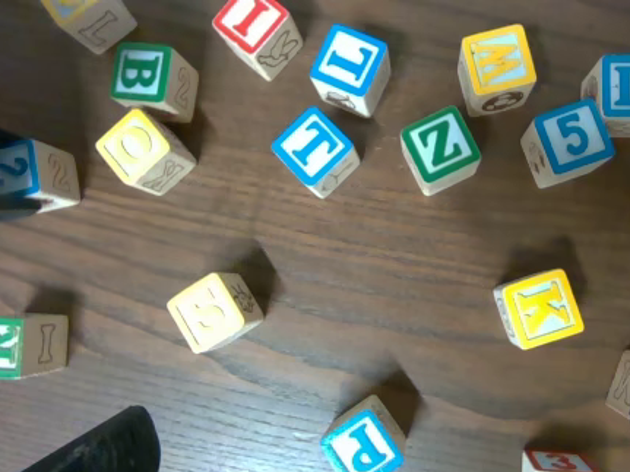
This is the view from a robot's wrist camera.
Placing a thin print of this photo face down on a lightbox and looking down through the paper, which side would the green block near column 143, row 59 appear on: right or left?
Right

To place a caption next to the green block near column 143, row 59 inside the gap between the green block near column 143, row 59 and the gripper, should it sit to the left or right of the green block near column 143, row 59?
Right

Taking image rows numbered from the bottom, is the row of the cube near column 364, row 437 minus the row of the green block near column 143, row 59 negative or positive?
Negative

